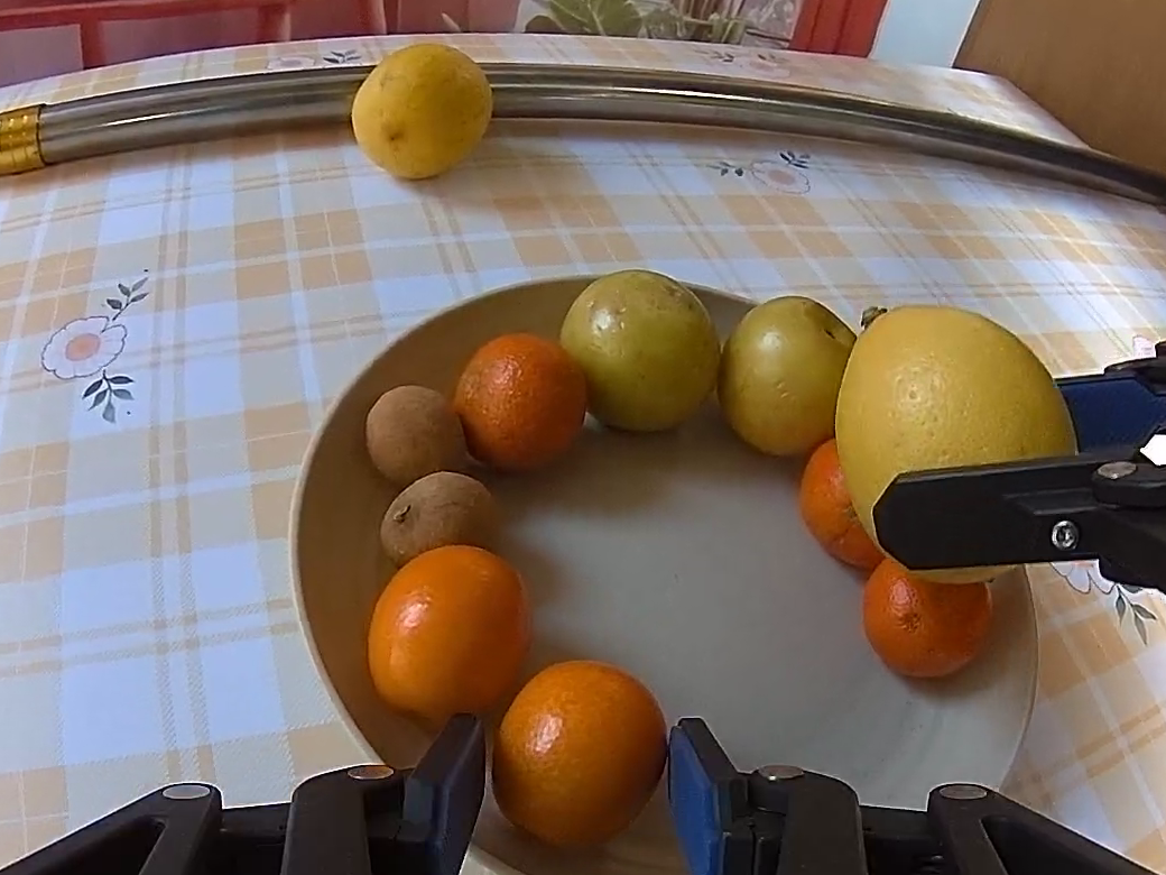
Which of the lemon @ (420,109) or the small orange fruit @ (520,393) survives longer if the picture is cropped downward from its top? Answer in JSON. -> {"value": "the small orange fruit"}
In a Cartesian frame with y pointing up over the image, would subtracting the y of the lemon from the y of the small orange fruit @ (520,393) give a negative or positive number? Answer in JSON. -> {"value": "negative"}
